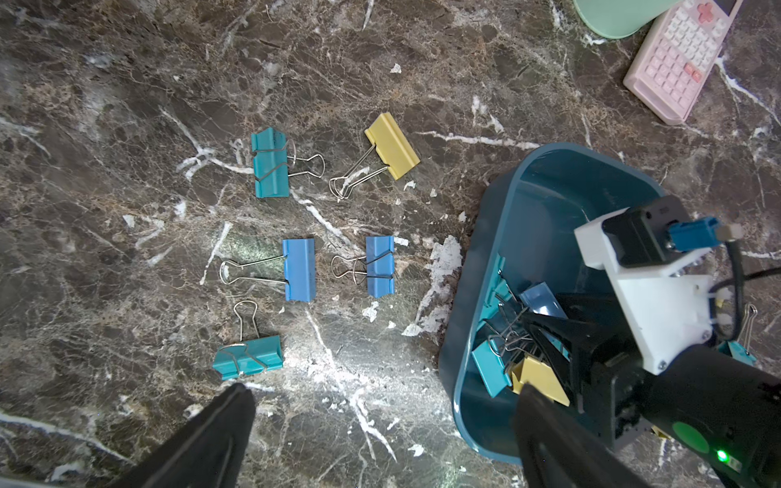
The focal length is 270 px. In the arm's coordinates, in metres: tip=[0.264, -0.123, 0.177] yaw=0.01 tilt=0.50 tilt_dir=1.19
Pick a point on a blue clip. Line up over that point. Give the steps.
Blue clip: at (245, 358)
Spot straight below the gripper: (345, 299)
Gap right in the picture: about -0.083 m
Gap up in the picture: about -0.039 m
Picture right, in the arm's axes = (cos(yaw), sin(yaw)) = (cos(0.01), sin(0.01)) = (1.000, 0.010)
Picture up, in the arm's axes = (-sin(yaw), cos(yaw)) = (-0.010, 1.000)
Move = gap right * picture right + gap up * picture up = -0.083 * (1.000, 0.010) + (-0.039) * (-0.010, 1.000) = (-0.083, -0.040) m
Target = tip + move = (0.264, -0.123) + (-0.083, -0.040) = (0.181, -0.163) m
Distance to move = sqrt((-0.083)^2 + (-0.040)^2) = 0.092 m
Lined up before the move (within 0.02 m)? 0.092 >= 0.02, so no
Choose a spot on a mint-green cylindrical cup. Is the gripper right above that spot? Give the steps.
Mint-green cylindrical cup: at (614, 19)
Spot straight below the gripper: (345, 299)
Gap right in the picture: about 0.269 m
Gap up in the picture: about 0.258 m
Picture right, in the arm's axes = (cos(yaw), sin(yaw)) = (cos(0.01), sin(0.01)) = (1.000, 0.010)
Picture up, in the arm's axes = (-sin(yaw), cos(yaw)) = (-0.010, 1.000)
Move = gap right * picture right + gap up * picture up = 0.269 * (1.000, 0.010) + 0.258 * (-0.010, 1.000) = (0.266, 0.261) m
Target = tip + move = (0.264, -0.123) + (0.266, 0.261) = (0.530, 0.138) m
Distance to move = sqrt(0.266^2 + 0.261^2) = 0.373 m
Lined up (within 0.02 m)? 0.373 >= 0.02, so no
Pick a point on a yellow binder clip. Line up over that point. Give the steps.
Yellow binder clip: at (389, 141)
Spot straight below the gripper: (345, 299)
Gap right in the picture: about 0.037 m
Gap up in the picture: about 0.133 m
Picture right, in the arm's axes = (cos(yaw), sin(yaw)) = (cos(0.01), sin(0.01)) = (1.000, 0.010)
Picture up, in the arm's axes = (-sin(yaw), cos(yaw)) = (-0.010, 1.000)
Move = gap right * picture right + gap up * picture up = 0.037 * (1.000, 0.010) + 0.133 * (-0.010, 1.000) = (0.036, 0.133) m
Target = tip + move = (0.264, -0.123) + (0.036, 0.133) = (0.300, 0.010) m
Distance to move = sqrt(0.036^2 + 0.133^2) = 0.138 m
Lined up before the move (within 0.02 m)? 0.138 >= 0.02, so no
